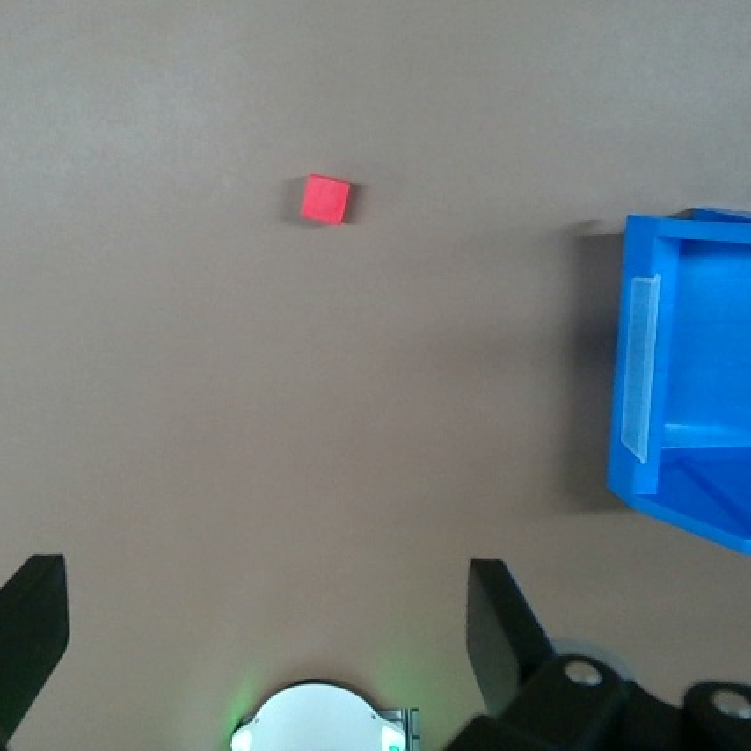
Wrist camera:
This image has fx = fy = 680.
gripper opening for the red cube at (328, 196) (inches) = 1.3
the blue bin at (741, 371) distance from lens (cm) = 59.1
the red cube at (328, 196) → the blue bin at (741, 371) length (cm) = 39.2
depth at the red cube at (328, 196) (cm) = 55.2
